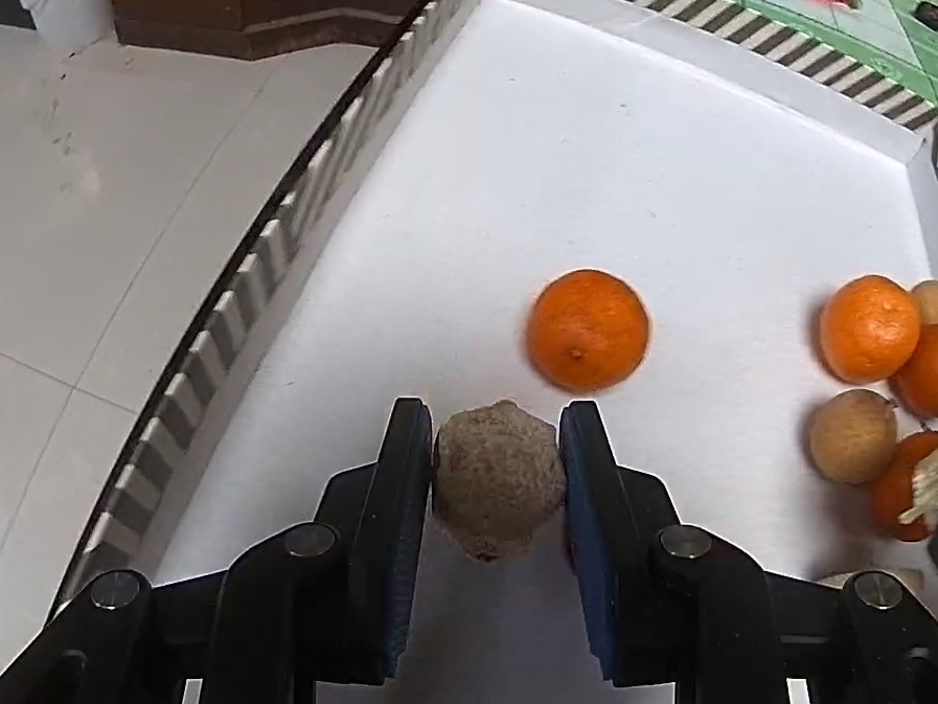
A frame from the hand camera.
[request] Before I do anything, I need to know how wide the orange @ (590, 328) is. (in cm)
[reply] 3.0 centimeters
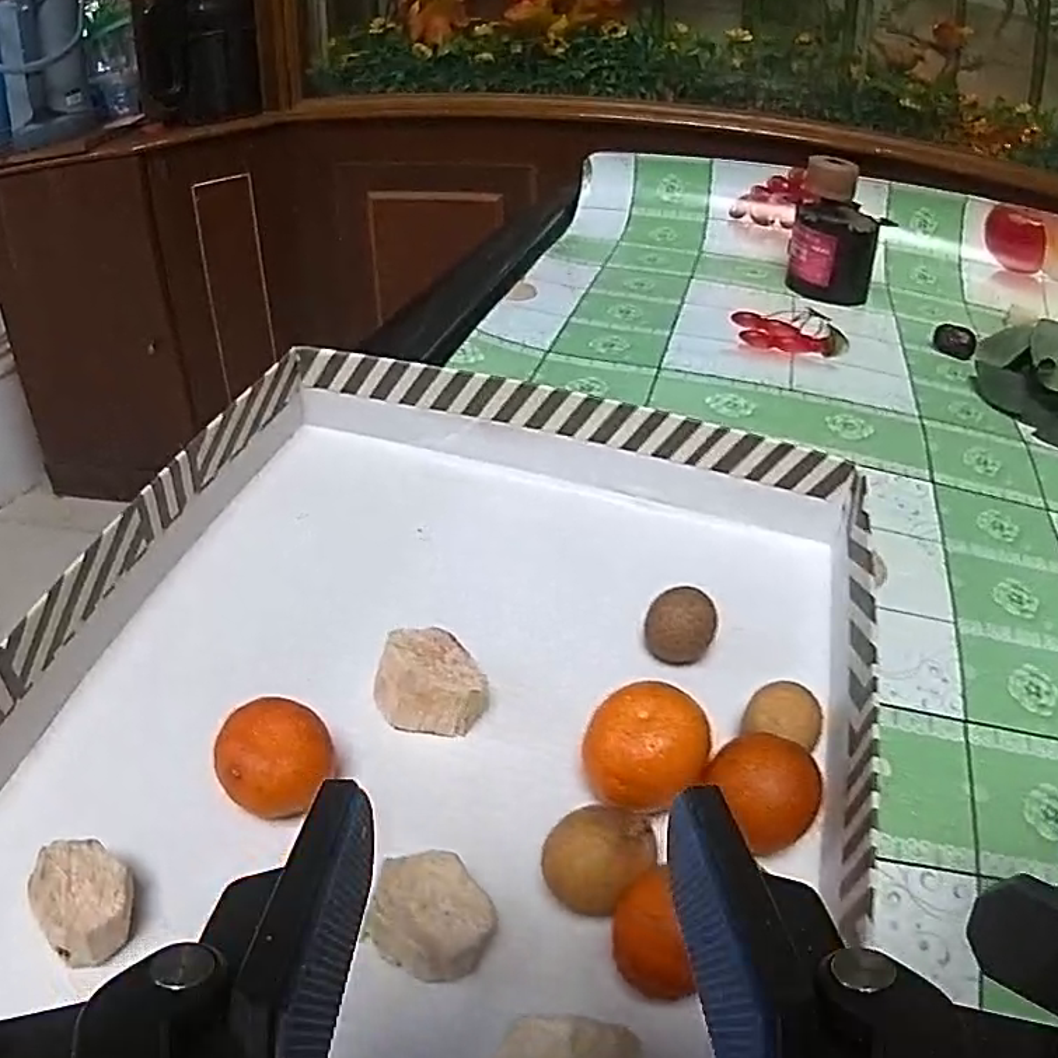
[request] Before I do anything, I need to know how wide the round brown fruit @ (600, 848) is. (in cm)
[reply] 2.7 centimeters
